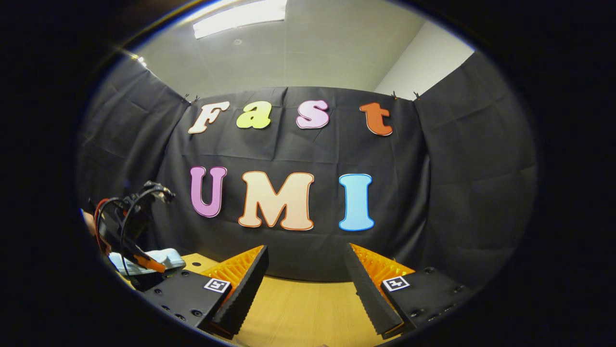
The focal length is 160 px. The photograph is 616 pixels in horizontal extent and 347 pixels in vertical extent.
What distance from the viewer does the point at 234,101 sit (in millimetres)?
884

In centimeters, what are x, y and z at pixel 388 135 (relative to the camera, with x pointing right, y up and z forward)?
(47.2, 28.3, 79.7)

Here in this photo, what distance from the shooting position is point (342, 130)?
80.3cm

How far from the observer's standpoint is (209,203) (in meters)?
0.666

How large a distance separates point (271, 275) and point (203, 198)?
57.3 centimetres

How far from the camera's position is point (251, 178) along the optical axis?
70.5 cm

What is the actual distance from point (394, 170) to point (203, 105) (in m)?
1.442

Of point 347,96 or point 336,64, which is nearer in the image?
point 347,96

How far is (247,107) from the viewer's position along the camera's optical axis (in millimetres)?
853

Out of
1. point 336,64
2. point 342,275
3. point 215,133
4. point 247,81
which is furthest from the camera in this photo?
point 247,81

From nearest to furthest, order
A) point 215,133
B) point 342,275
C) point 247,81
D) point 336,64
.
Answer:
point 342,275 → point 215,133 → point 336,64 → point 247,81

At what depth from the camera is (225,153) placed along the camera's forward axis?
74.2cm

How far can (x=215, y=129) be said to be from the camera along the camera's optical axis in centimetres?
79.8

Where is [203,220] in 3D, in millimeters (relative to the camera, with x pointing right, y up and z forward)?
(-556, -261, 646)

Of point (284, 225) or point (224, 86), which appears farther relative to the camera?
point (224, 86)

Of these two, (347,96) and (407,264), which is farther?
(347,96)

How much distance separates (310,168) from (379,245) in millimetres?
559

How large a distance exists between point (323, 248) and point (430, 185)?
72.2cm

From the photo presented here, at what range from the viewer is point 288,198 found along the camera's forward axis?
2.259 ft

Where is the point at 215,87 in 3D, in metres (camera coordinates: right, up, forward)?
(-1.629, 1.760, 1.874)

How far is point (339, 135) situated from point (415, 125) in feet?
1.883

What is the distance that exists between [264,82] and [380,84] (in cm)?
180.6

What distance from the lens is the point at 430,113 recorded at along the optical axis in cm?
69.2
